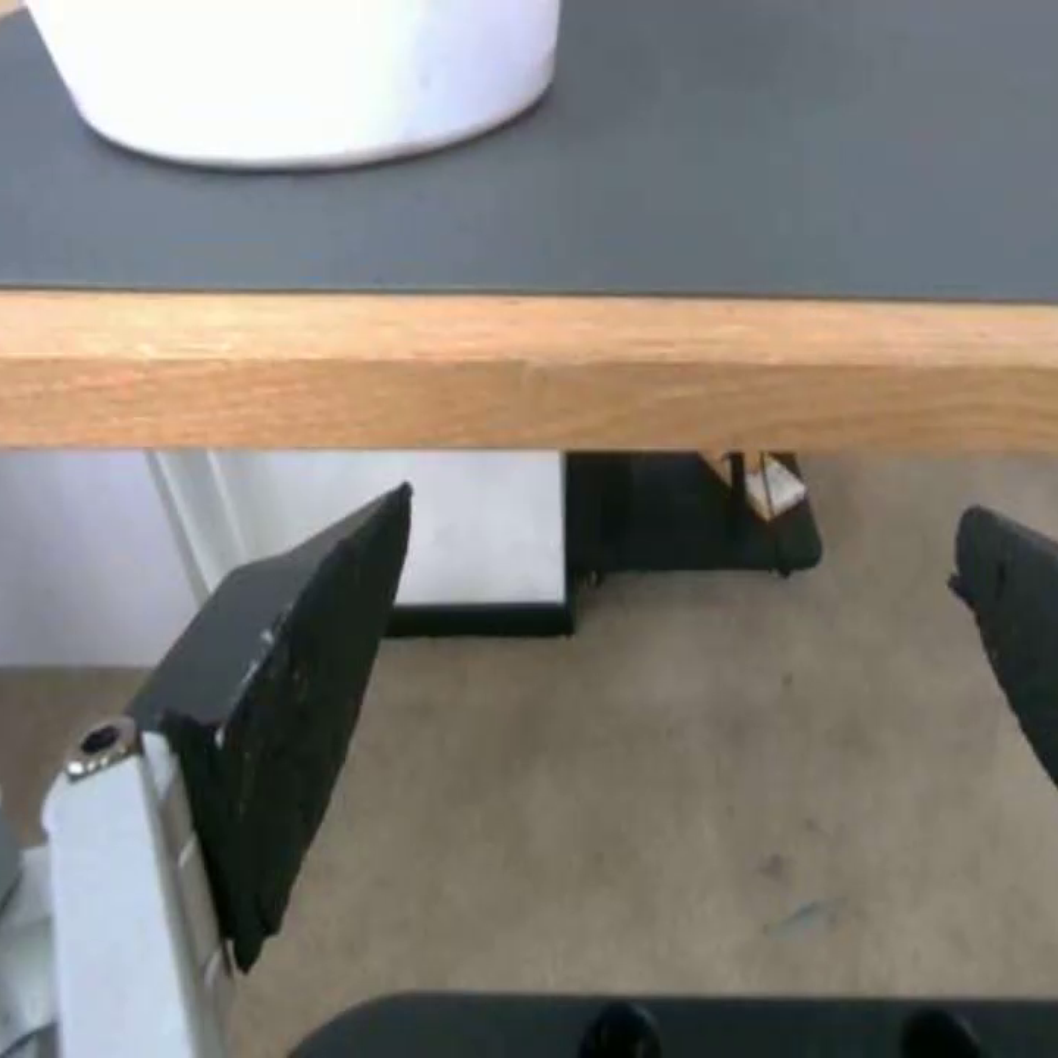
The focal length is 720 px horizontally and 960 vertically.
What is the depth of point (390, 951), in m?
0.869
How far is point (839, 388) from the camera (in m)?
0.186
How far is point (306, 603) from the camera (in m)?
0.095
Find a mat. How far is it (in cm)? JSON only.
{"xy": [744, 160], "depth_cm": 26.0}
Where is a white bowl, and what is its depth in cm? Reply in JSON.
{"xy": [297, 72], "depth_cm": 21.7}
